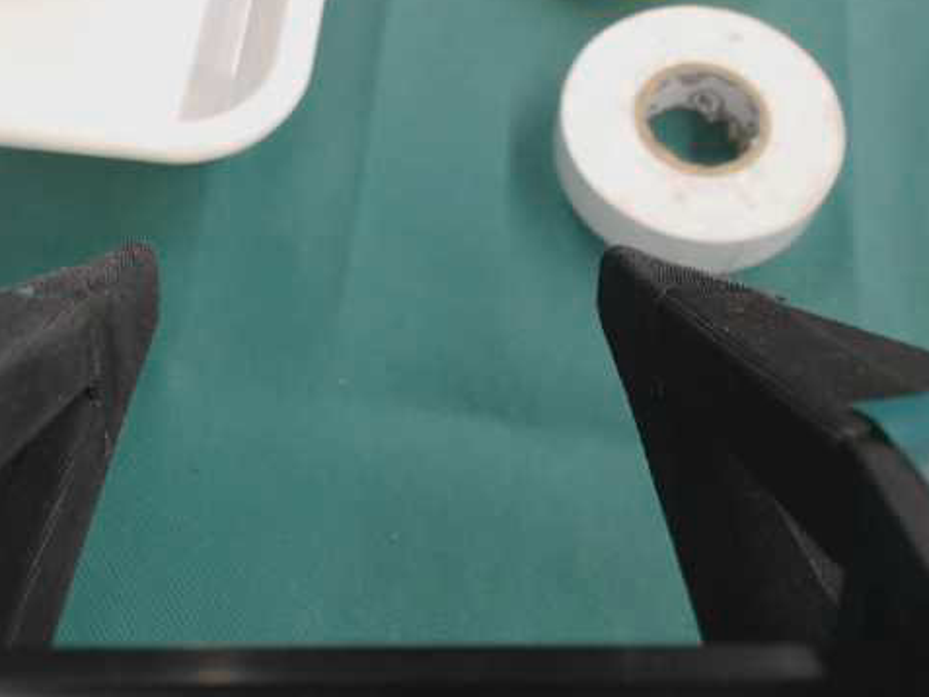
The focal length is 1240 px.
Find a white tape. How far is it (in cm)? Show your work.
Location: (711, 61)
Opposite edges: (563, 98), (837, 175)
Size in the image = √((837 - 563)² + (175 - 98)²) = 285 px
Actual size ≈ 7.6 cm
Distance = focal length · actual size / size in the image = 1240 · 7.6 / 285 = 33.1 cm
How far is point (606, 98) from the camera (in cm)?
34.6
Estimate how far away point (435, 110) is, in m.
0.366
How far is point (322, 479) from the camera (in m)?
0.312
